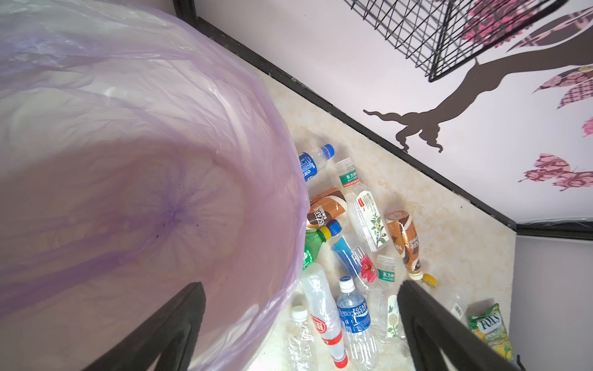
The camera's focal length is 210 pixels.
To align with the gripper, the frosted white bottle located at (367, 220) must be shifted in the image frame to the left.
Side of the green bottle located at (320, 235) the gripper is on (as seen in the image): left
